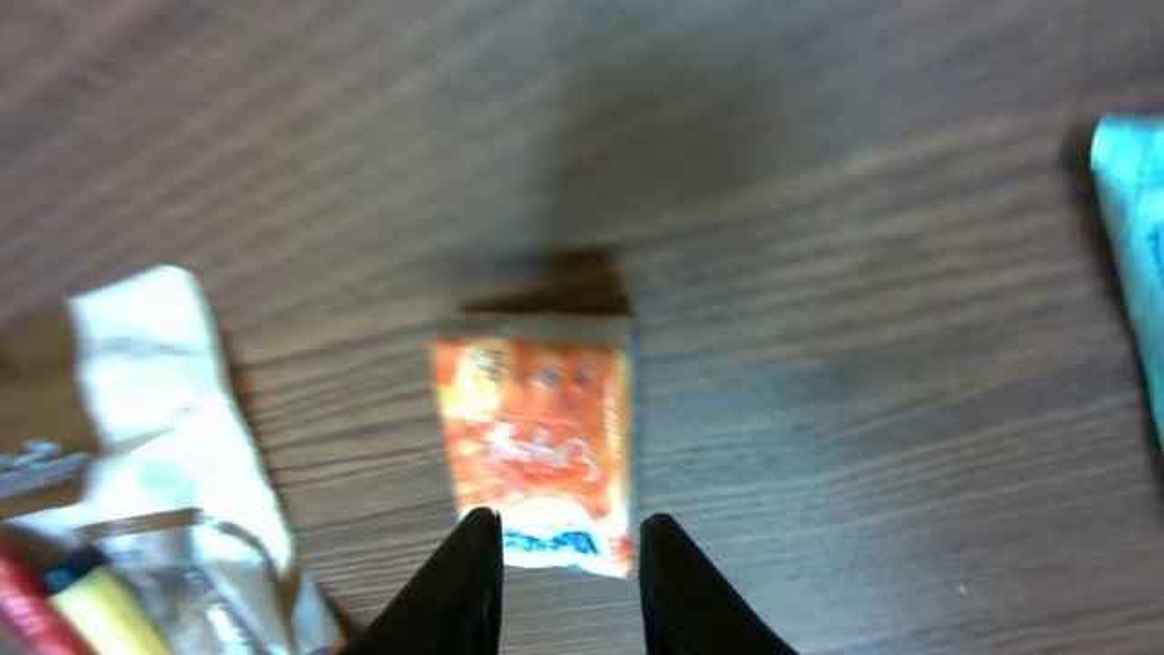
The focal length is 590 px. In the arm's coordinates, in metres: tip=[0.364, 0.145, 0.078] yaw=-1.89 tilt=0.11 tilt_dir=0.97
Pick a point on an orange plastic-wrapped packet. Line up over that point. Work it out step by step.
Orange plastic-wrapped packet: at (531, 373)
Where the gripper would land: (600, 378)
Gap right in the picture ≈ -0.018 m
Gap up in the picture ≈ -0.002 m
Picture right, in the arm's axes = (cos(yaw), sin(yaw)) = (cos(-1.89), sin(-1.89)) = (-0.314, -0.949)
Picture up, in the arm's axes = (-sin(yaw), cos(yaw)) = (0.949, -0.314)
Move = gap right × picture right + gap up × picture up = -0.018 × (-0.314, -0.949) + (-0.002) × (0.949, -0.314) = (0.004, 0.018) m
Target = tip + move = (0.364, 0.145) + (0.004, 0.018) = (0.368, 0.163) m
Length of the move = √(0.004² + 0.018²) = 0.018 m
Lined up before the move (within 0.02 m)? 0.018 < 0.02, so yes
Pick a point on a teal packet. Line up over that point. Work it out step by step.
Teal packet: at (1130, 137)
Where the gripper would land: (600, 378)
Gap right in the picture ≈ 0.113 m
Gap up in the picture ≈ 0.056 m
Picture right, in the arm's axes = (cos(yaw), sin(yaw)) = (cos(-1.89), sin(-1.89)) = (-0.314, -0.949)
Picture up, in the arm's axes = (-sin(yaw), cos(yaw)) = (0.949, -0.314)
Move = gap right × picture right + gap up × picture up = 0.113 × (-0.314, -0.949) + 0.056 × (0.949, -0.314) = (0.018, -0.125) m
Target = tip + move = (0.364, 0.145) + (0.018, -0.125) = (0.382, 0.020) m
Length of the move = √(0.018² + (-0.125)²) = 0.126 m
Lined up before the move (within 0.02 m)? 0.126 ≥ 0.02, so no
